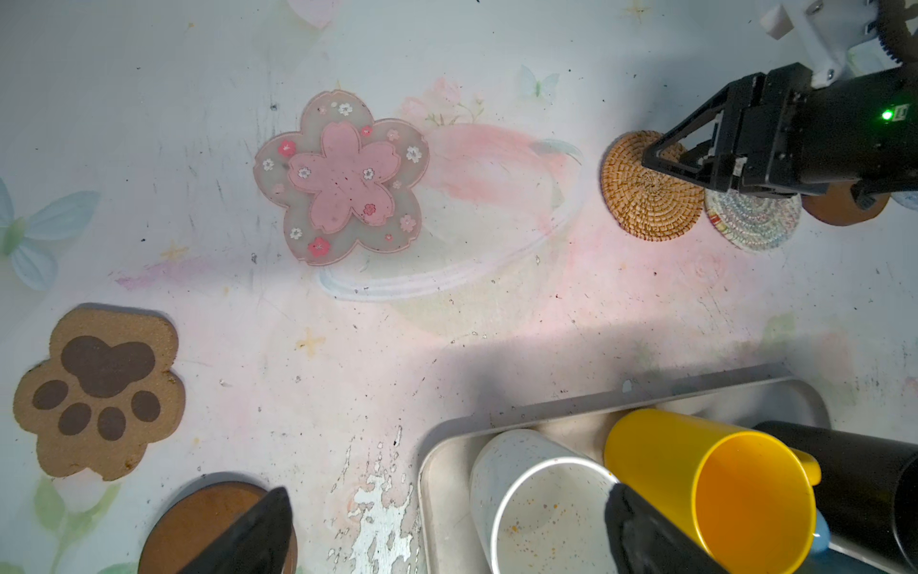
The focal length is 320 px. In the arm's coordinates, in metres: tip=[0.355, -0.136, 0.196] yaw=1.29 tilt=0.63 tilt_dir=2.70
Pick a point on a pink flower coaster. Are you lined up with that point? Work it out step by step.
Pink flower coaster: pixel (343, 178)
Where the gripper would land if lowered straight down: (425, 401)
Offset right in the image ≈ -0.077 m
Offset up in the image ≈ 0.186 m
Image right, in the arm's axes = (cos(yaw), sin(yaw)) = (cos(1.29), sin(1.29)) = (0.277, 0.961)
Image up, in the arm's axes = (-sin(yaw), cos(yaw)) = (-0.961, 0.277)
Move = offset right × image right + offset up × image up = -0.077 × (0.277, 0.961) + 0.186 × (-0.961, 0.277) = (-0.200, -0.022) m
Goal = tip + move = (0.355, -0.136) + (-0.200, -0.022) = (0.155, -0.158) m
Length of the move = √((-0.200)² + (-0.022)²) = 0.201 m
Lined up (within 0.02 m)? 0.201 ≥ 0.02, so no
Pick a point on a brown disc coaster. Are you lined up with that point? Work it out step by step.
Brown disc coaster: pixel (199, 522)
Where the gripper would land if lowered straight down: (425, 401)
Offset right in the image ≈ -0.173 m
Offset up in the image ≈ -0.082 m
Image right, in the arm's axes = (cos(yaw), sin(yaw)) = (cos(1.29), sin(1.29)) = (0.277, 0.961)
Image up, in the arm's axes = (-sin(yaw), cos(yaw)) = (-0.961, 0.277)
Move = offset right × image right + offset up × image up = -0.173 × (0.277, 0.961) + (-0.082) × (-0.961, 0.277) = (0.031, -0.189) m
Goal = tip + move = (0.355, -0.136) + (0.031, -0.189) = (0.386, -0.325) m
Length of the move = √(0.031² + (-0.189)²) = 0.192 m
Lined up (within 0.02 m)? 0.192 ≥ 0.02, so no
